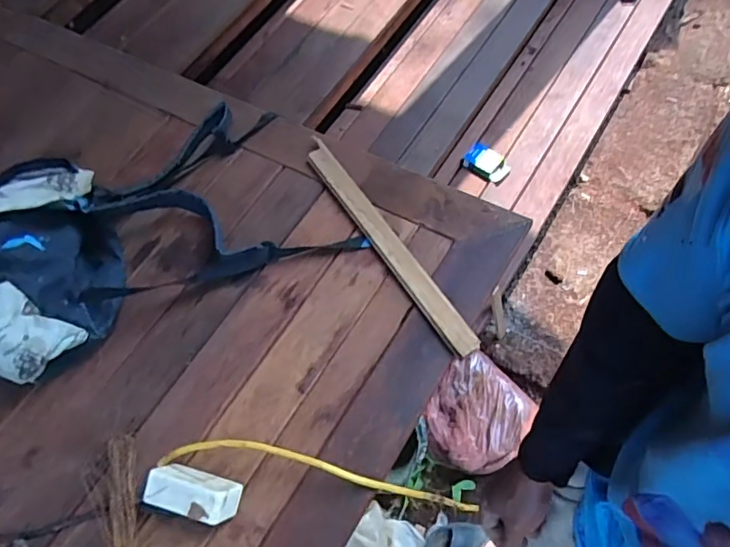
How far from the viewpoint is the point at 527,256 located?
1.402m

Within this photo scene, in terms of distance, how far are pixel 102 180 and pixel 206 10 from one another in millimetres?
670

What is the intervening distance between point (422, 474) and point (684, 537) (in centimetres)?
103.1

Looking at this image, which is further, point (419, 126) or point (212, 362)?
point (419, 126)

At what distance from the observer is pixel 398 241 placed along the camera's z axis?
0.832 m

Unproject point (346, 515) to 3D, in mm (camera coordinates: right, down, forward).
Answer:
(-22, 306, 701)

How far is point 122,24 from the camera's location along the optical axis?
55.37 inches

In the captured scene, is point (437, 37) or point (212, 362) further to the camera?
point (437, 37)

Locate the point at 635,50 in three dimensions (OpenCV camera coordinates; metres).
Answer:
(0.758, -0.625, 1.496)

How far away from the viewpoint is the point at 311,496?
0.712 meters

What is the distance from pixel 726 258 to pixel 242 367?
674 mm

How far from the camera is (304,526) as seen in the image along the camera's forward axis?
2.302 ft

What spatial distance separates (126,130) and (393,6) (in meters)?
0.773

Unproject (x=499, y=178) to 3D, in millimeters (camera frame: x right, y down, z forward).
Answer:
(341, -238, 1372)

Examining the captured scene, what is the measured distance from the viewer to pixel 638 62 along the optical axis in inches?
60.80

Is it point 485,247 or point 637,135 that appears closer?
point 485,247

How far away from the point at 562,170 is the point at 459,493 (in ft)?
2.629

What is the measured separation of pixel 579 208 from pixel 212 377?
3.542 feet

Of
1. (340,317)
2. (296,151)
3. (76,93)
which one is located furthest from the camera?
(76,93)

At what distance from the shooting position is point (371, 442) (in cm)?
71.6

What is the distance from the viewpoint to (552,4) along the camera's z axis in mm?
1574

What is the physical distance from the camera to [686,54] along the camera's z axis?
1553mm

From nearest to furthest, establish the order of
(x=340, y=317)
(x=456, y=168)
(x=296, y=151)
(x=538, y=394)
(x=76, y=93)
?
(x=340, y=317) → (x=296, y=151) → (x=76, y=93) → (x=538, y=394) → (x=456, y=168)
